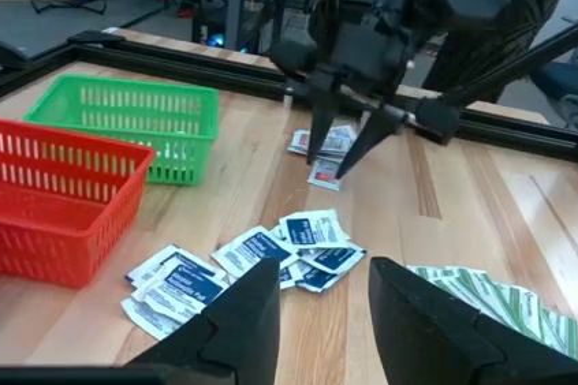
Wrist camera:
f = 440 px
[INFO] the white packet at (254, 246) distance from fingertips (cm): 23.5
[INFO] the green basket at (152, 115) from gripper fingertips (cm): 39.7
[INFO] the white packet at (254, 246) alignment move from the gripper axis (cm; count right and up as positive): (-3.6, -9.2)
